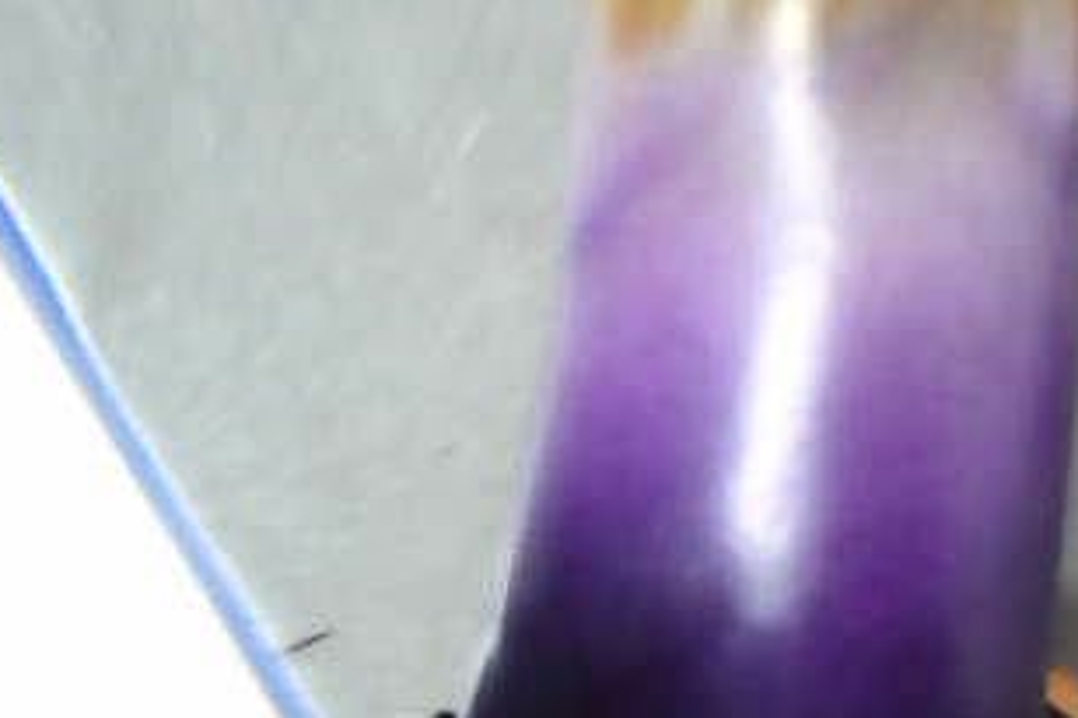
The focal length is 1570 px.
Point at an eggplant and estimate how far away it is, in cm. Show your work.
Location: (810, 422)
Edge pixels: (562, 363), (1069, 427)
Apparent size = sqrt((1069 - 562)^2 + (427 - 363)^2) = 511 px
Physical size ≈ 3.2 cm
Distance from the camera = focal length * physical size / apparent size = 1570 * 3.2 / 511 = 9.8 cm
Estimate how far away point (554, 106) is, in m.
0.281
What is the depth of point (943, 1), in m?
0.092
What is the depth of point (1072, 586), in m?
0.297
